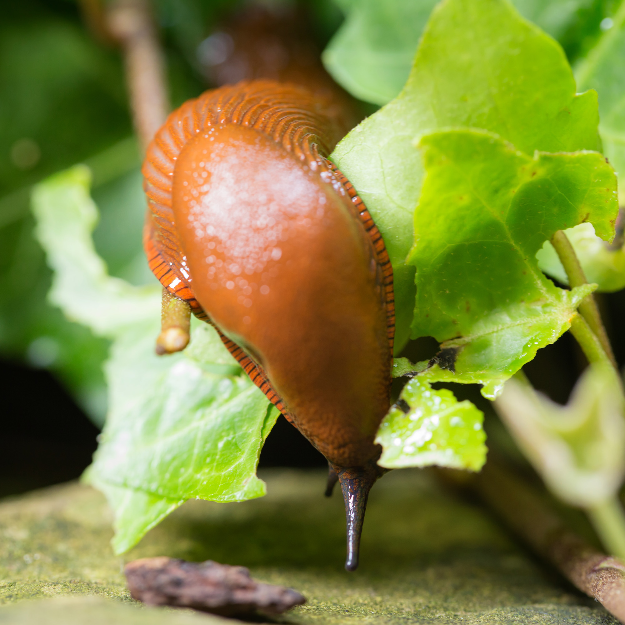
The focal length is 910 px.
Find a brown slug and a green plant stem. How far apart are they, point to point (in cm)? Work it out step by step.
Brown slug: at (282, 263), depth ≈ 9.1 cm
Green plant stem: at (577, 281), depth ≈ 10.5 cm
Offset across the image ≈ 3.4 cm
Depth offset = 10.5 - 9.1 = 1.4 cm
Distance = sqrt(offset across the image^2 + depth offset^2) = sqrt(3.4^2 + 1.4^2) = 3.7 cm
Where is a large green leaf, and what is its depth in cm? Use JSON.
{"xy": [152, 390], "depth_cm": 12.6}
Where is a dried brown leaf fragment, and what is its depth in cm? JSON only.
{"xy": [206, 587], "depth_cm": 9.2}
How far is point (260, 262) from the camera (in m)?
0.09
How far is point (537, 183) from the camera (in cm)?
9.8
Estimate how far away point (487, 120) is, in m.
0.10
